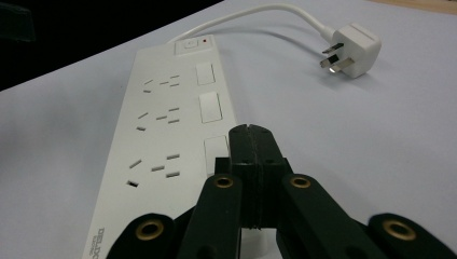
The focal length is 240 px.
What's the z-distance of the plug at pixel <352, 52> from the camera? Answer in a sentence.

The distance between the lens and the plug at pixel <352, 52> is 186 mm.

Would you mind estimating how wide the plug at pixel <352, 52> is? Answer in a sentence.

A grasp on the plug at pixel <352, 52> requires a jaw opening of about 38 mm.

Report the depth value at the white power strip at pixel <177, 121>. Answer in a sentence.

The scene depth at the white power strip at pixel <177, 121> is 161 mm.

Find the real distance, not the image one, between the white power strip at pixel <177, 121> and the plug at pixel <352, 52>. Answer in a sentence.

Between the white power strip at pixel <177, 121> and the plug at pixel <352, 52>, the distance is 148 mm.

